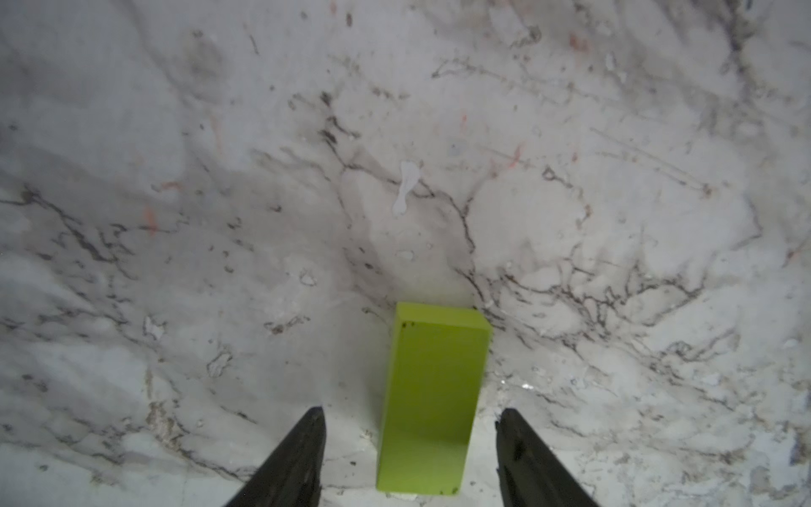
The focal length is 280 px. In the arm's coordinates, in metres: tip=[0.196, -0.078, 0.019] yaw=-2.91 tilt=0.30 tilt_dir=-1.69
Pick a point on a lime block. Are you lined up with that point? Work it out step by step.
Lime block: pixel (431, 396)
Where the gripper would land: (409, 419)
Offset right in the image ≈ 0.007 m
Offset up in the image ≈ 0.011 m
Image right, in the arm's axes = (cos(yaw), sin(yaw)) = (cos(-2.91), sin(-2.91)) = (-0.973, -0.230)
Image up, in the arm's axes = (-sin(yaw), cos(yaw)) = (0.230, -0.973)
Move = offset right × image right + offset up × image up = 0.007 × (-0.973, -0.230) + 0.011 × (0.230, -0.973) = (-0.004, -0.012) m
New position = tip + move = (0.196, -0.078) + (-0.004, -0.012) = (0.192, -0.090) m
Length of the move = √((-0.004)² + (-0.012)²) = 0.013 m
Lined up (within 0.02 m)? 0.013 < 0.02, so yes
